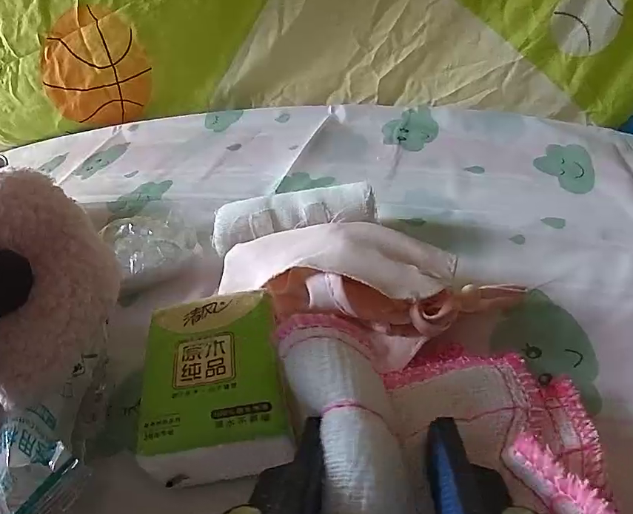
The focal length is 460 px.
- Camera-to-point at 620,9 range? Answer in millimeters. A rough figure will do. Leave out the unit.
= 264
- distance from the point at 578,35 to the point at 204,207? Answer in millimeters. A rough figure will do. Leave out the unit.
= 317
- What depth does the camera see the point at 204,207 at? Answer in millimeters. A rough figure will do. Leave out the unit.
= 289
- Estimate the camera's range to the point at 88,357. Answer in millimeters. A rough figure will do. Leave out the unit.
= 164
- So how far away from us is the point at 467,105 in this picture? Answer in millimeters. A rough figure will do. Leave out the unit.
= 368
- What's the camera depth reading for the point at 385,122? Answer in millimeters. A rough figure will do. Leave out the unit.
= 359
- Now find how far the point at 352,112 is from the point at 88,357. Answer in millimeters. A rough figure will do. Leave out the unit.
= 292
